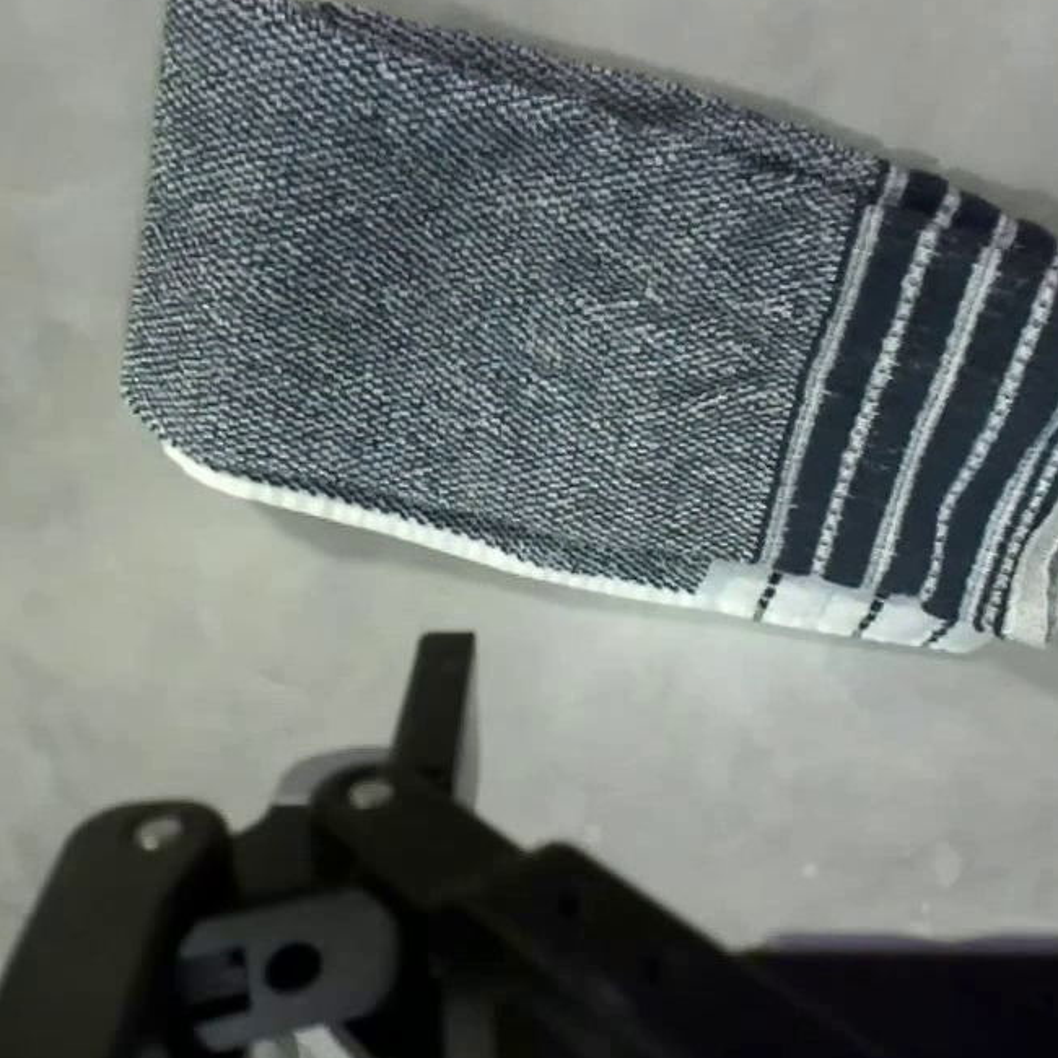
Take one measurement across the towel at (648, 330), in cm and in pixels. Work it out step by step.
Real size: about 17.1 cm
Edge pixels: (582, 586), (709, 96)
Size in pixels = sqrt((709 - 582)^2 + (586 - 96)^2) = 506 px
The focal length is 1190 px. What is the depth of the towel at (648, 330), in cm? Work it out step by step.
Depth = focal length * real size / size in pixels = 1190 * 17.1 / 506 = 40.2 cm
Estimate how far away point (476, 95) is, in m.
0.353
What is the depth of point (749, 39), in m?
0.384
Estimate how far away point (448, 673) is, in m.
0.148
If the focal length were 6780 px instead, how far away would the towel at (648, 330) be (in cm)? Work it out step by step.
Depth = focal length * real size / size in pixels = 6780 * 17.1 / 506 = 229.1 cm
